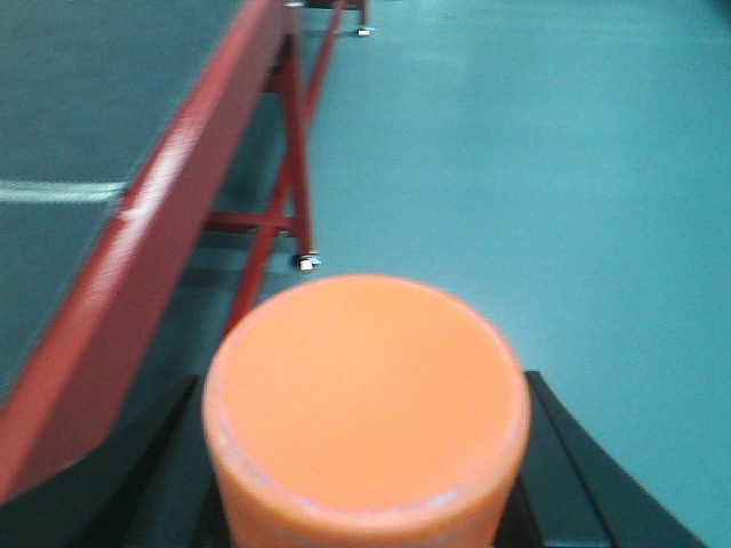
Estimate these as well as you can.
Prompt: Depth to the point at (65, 129), please. (in cm)
Response: 61.9 centimetres

Prompt: Distance, the point at (326, 234) to the orange cylinder at (366, 389) (cm)?
Response: 148.6 centimetres

Prompt: Which sits further from the lens, the orange cylinder at (366, 389) or the point at (569, 152)?
Response: The point at (569, 152)

